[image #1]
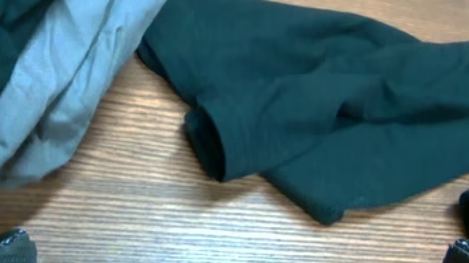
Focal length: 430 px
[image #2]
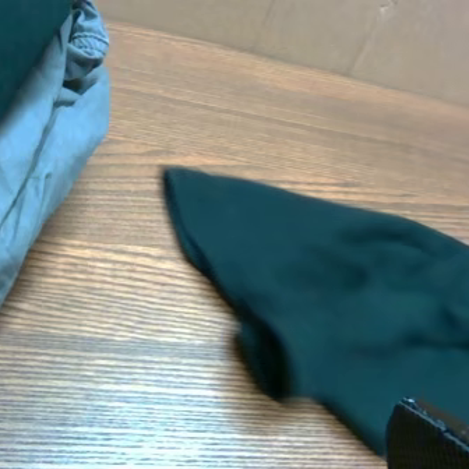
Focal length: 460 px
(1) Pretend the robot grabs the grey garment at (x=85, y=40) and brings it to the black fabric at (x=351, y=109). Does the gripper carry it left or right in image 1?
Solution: right
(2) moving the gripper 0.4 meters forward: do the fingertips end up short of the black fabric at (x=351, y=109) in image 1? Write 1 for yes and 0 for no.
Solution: 0
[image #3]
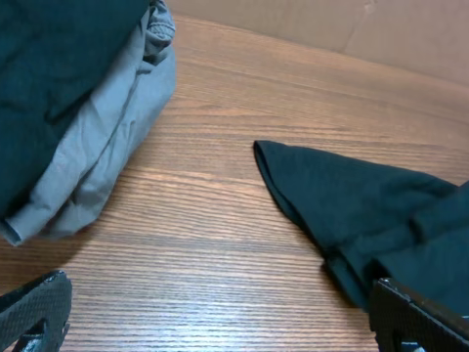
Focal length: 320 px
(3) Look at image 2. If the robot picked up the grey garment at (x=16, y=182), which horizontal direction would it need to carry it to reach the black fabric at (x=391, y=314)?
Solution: right
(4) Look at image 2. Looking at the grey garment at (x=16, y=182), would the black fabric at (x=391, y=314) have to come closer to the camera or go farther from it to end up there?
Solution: closer
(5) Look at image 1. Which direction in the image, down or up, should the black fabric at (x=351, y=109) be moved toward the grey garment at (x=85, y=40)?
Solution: up
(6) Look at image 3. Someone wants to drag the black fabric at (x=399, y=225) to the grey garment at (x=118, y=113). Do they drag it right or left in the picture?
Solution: left
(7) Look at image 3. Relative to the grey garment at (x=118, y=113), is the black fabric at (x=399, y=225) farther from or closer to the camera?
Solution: farther
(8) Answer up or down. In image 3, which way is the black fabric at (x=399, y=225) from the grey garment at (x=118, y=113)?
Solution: down
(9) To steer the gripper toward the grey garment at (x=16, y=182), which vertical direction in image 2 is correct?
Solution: up
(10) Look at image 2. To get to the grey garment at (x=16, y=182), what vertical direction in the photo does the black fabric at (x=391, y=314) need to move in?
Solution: up
